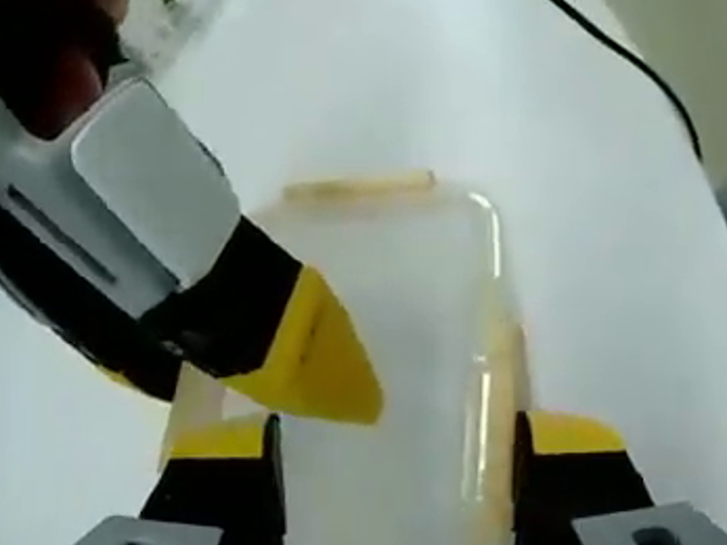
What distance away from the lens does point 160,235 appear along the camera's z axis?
0.06 meters

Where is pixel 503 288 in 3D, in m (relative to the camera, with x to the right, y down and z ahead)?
(0.064, 0.008, 0.199)

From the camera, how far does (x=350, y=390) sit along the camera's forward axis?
0.10 metres

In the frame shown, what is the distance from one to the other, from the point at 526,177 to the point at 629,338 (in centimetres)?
10.2

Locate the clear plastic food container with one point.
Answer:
[397,399]

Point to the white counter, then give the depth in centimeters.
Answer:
(397, 42), 32.0 centimeters

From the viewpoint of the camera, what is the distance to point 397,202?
24.7 cm

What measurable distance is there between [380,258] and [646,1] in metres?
1.84

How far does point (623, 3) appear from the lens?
129.6cm

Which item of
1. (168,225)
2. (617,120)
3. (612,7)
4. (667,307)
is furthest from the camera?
(612,7)

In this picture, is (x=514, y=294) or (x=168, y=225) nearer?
(x=168, y=225)

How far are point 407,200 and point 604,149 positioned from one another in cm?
11.5

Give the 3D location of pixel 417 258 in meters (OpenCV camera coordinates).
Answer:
(0.028, -0.007, 0.226)

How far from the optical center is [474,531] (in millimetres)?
158

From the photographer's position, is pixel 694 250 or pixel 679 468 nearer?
pixel 679 468

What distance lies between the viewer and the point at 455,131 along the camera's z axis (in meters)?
0.26

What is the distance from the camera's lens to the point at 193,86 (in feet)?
1.37

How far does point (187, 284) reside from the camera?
6.6cm

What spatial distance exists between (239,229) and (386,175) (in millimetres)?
190
